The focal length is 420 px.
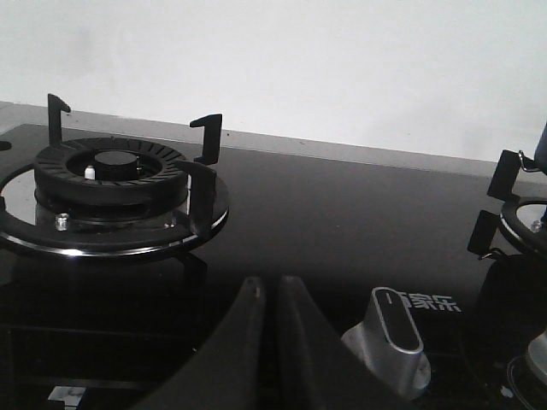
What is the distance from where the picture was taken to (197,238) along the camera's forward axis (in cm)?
28.7

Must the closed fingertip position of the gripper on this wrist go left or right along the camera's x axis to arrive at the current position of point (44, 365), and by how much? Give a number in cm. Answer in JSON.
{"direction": "left", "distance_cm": 9.9}

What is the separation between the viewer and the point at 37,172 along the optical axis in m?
0.290

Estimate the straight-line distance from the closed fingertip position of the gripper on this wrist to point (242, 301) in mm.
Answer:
23

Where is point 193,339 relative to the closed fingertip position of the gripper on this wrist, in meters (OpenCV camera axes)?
(-0.040, 0.042, 0.094)

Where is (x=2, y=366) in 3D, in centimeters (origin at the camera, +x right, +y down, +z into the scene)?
(-11.6, 7.6, 18.1)

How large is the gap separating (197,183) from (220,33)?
33.2 cm

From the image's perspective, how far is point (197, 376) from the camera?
0.068 m

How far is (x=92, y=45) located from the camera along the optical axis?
53.1 cm

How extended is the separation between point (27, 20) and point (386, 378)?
55.9 centimetres

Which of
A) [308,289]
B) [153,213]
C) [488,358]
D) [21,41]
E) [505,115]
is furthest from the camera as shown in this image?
[505,115]

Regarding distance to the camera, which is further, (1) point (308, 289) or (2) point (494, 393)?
(1) point (308, 289)

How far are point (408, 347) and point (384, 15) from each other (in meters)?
0.474

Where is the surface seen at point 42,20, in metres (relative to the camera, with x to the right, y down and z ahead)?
(-0.281, -0.204, 0.516)

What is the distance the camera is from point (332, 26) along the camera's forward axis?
54.2cm

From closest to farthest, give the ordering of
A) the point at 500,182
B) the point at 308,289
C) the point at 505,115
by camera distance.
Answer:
the point at 308,289 → the point at 500,182 → the point at 505,115

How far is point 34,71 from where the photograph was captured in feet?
1.769

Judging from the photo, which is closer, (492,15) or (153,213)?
(153,213)

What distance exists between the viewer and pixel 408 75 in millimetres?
572

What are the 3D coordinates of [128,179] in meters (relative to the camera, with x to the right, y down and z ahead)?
(-0.108, -0.006, 0.313)

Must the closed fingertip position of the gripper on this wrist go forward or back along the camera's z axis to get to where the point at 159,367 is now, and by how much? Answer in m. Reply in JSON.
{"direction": "forward", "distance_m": 0.075}

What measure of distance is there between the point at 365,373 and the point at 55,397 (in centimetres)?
15.3

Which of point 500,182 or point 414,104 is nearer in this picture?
point 500,182

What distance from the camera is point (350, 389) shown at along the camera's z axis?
0.216 feet

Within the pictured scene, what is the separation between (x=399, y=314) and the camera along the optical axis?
19.1 cm

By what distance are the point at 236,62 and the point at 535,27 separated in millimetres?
396

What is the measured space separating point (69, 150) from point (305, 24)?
1.114ft
